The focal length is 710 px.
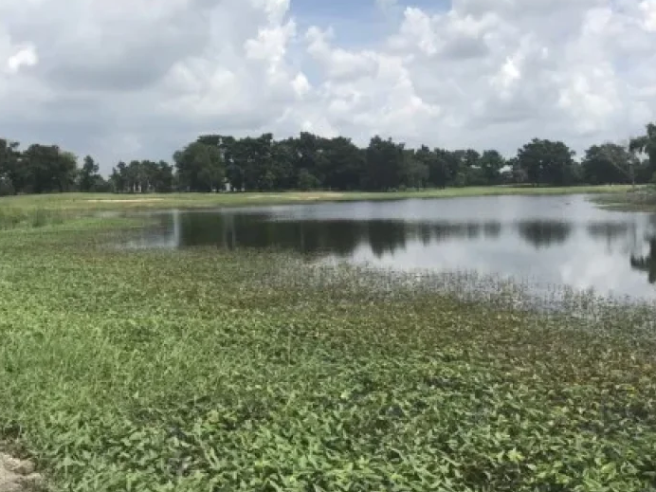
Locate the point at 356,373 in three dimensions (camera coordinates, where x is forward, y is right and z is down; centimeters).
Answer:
(1096, 44, 193)

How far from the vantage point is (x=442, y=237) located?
1560 inches

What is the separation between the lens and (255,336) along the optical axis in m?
13.7

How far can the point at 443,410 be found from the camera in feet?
29.7

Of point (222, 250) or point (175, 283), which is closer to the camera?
point (175, 283)

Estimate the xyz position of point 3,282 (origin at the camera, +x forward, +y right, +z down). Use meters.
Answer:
(19.94, -9.02, 1.02)

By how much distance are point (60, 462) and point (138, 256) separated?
23.8 meters

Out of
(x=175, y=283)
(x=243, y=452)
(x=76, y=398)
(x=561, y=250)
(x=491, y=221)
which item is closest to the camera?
(x=243, y=452)

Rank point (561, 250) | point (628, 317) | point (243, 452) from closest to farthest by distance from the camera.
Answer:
1. point (243, 452)
2. point (628, 317)
3. point (561, 250)

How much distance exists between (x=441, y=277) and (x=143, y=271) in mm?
10046

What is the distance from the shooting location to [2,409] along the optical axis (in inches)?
334

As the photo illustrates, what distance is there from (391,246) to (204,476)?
28.0 meters

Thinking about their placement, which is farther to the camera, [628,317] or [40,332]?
[628,317]

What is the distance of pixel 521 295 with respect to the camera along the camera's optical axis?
64.8 feet

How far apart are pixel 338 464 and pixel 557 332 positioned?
28.5 feet

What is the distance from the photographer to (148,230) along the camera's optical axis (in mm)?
48197

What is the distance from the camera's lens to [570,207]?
255ft

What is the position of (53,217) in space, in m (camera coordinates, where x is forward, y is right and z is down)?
(56.14, -21.54, -2.24)

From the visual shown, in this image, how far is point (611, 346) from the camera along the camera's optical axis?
43.6 ft

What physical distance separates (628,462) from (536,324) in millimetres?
8155

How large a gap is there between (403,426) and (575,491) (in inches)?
88.7

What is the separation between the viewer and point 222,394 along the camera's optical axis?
9685 mm

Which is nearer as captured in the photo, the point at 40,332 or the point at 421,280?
the point at 40,332
